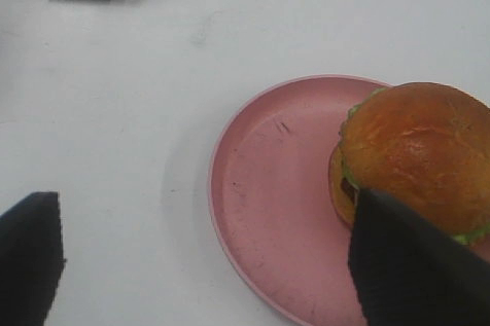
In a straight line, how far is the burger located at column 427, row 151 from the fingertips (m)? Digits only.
0.189
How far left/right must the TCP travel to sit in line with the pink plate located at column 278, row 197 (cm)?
right: 6.0
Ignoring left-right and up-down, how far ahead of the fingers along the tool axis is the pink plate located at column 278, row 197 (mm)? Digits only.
235
